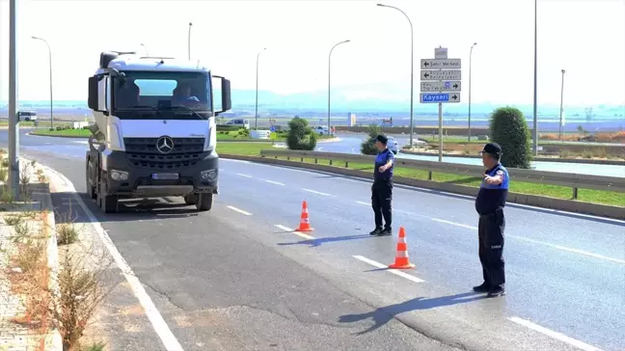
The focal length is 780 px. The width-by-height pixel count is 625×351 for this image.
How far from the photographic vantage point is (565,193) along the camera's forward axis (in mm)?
19719

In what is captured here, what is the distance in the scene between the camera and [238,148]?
49344mm

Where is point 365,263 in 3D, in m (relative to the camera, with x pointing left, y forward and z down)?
(-0.71, 10.48, 1.19)

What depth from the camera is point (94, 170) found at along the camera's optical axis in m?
17.6

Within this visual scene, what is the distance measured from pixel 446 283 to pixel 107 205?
8.76 meters

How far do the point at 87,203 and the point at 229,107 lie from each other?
467 centimetres

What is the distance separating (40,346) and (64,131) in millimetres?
77917

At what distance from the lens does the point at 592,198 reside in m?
18.4

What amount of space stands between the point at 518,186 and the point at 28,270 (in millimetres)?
15600

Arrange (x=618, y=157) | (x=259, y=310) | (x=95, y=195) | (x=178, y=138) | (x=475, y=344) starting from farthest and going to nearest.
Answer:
(x=618, y=157), (x=95, y=195), (x=178, y=138), (x=259, y=310), (x=475, y=344)

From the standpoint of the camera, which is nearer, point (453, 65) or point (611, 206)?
point (611, 206)

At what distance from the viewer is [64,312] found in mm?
6410

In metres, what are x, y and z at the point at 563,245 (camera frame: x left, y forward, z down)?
(-3.97, 12.29, 1.11)

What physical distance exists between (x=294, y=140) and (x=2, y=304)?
3449cm

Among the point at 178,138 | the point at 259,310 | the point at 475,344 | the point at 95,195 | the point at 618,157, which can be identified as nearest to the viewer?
the point at 475,344

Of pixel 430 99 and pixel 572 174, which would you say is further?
pixel 430 99

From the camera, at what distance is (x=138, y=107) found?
1510 cm

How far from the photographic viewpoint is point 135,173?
15031mm

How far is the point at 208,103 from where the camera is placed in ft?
51.3

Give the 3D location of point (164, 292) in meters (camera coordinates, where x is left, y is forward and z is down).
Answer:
(1.65, 8.67, 1.31)

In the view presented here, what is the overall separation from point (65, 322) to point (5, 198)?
34.6 ft

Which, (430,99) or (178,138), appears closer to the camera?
(178,138)

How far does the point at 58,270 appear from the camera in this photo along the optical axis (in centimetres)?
879
